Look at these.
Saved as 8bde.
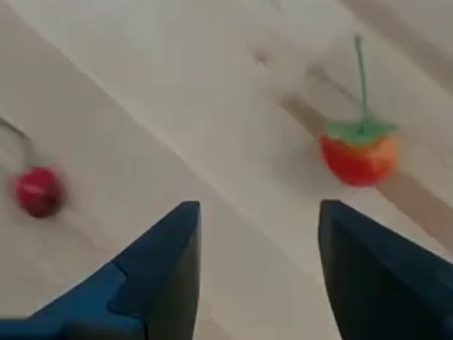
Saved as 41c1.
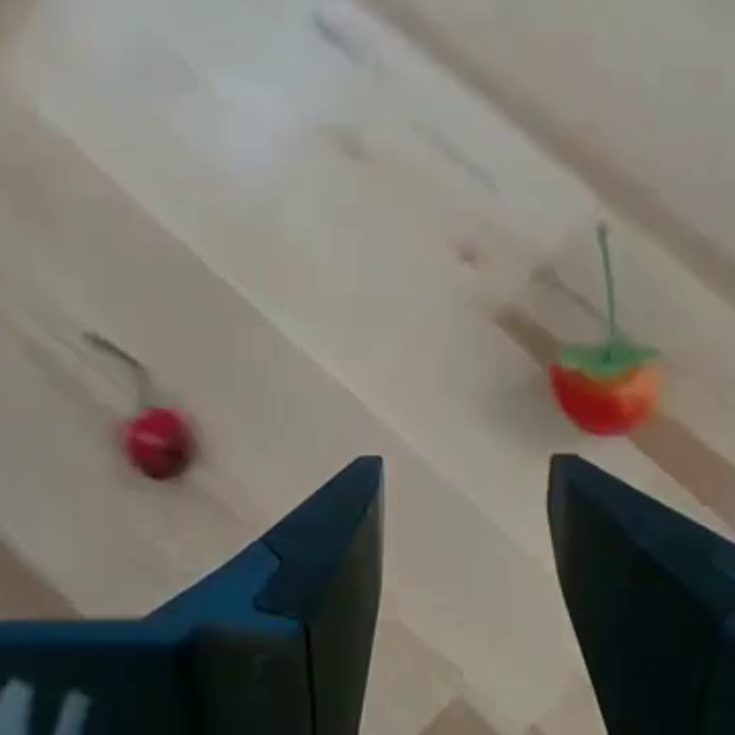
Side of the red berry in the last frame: left.
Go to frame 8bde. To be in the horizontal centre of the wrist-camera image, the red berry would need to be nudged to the right.
